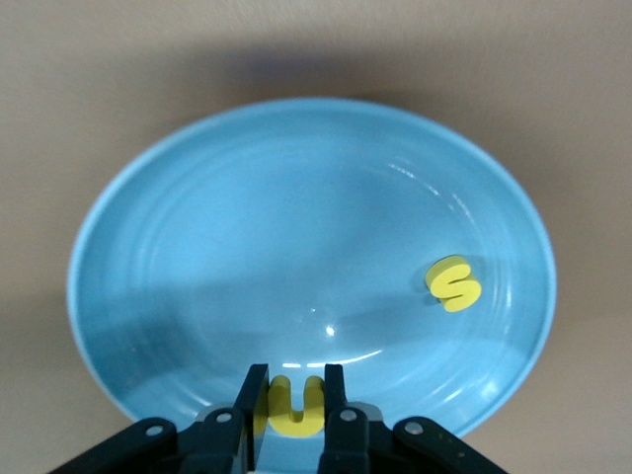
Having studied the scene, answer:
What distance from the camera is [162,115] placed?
0.14m

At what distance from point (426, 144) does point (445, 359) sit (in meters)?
0.11

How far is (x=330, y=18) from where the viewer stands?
12.7 cm

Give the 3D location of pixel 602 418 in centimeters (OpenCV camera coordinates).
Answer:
(17.3, 10.8, 23.2)

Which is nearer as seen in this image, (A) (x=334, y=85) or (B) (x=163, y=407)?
(A) (x=334, y=85)

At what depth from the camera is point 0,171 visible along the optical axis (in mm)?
148

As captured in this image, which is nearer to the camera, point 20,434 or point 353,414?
point 353,414

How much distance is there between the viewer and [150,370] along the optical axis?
18.0 cm

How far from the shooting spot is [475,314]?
0.18 m

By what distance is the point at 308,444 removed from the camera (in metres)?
0.21

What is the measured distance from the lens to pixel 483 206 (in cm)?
14.5

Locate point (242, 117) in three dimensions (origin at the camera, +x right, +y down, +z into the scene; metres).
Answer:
(-0.024, -0.038, 0.118)

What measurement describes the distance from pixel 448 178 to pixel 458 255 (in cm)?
4.0

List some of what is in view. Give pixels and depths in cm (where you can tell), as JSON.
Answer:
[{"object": "round medium-blue plastic plate", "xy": [247, 247], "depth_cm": 16.2}, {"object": "small yellow foam arch letter", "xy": [293, 407]}]

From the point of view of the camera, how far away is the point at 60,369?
0.20m

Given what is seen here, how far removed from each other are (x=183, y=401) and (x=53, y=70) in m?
0.15

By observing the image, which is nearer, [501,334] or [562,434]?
[501,334]

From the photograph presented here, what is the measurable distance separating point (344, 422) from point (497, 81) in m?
0.13
